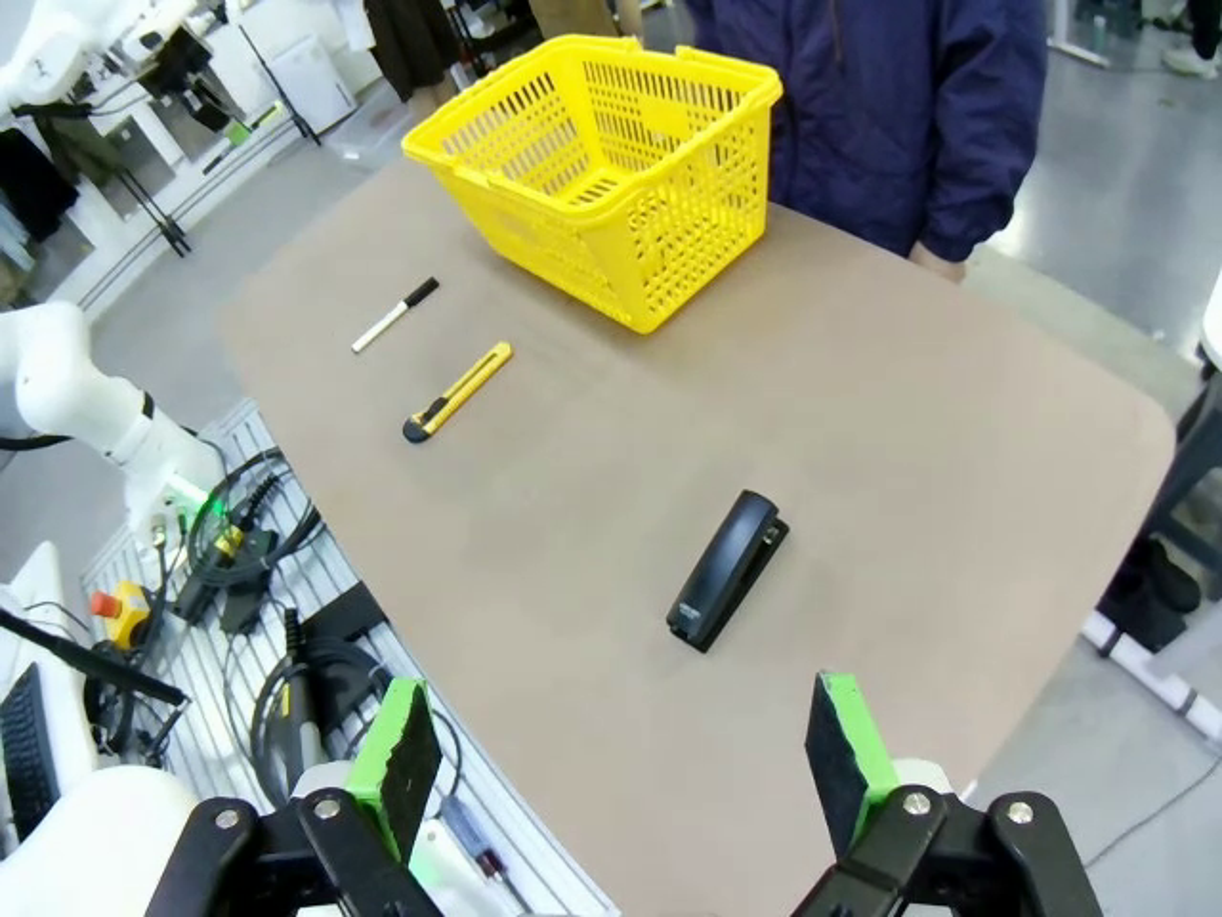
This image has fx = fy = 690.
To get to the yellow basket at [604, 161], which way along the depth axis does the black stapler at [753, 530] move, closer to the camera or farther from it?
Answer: Farther
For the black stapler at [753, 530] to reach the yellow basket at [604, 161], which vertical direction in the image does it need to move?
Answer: Up
